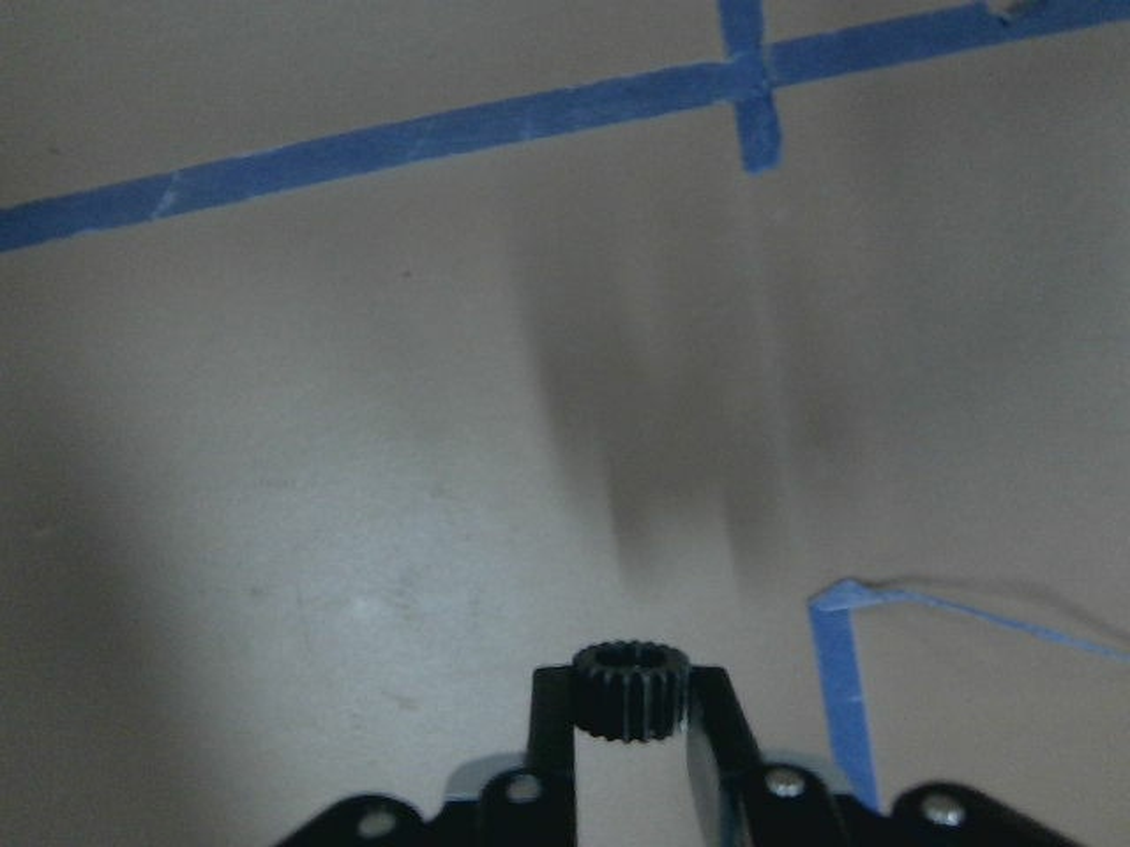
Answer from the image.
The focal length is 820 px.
The small black toothed bearing gear is roughly 2.1cm across.
